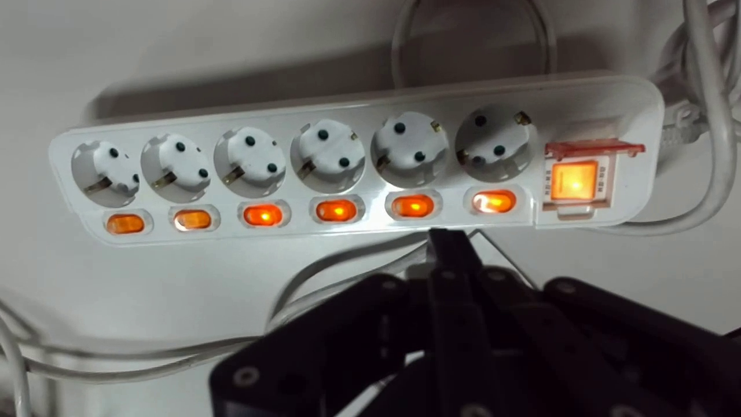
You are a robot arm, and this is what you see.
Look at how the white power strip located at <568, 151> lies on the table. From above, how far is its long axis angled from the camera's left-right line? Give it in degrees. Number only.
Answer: 6
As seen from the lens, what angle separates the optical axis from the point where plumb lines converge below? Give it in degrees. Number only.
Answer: 23
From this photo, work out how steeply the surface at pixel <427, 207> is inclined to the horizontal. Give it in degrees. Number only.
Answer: 1
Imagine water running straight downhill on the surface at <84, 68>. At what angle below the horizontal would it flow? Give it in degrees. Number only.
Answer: 0
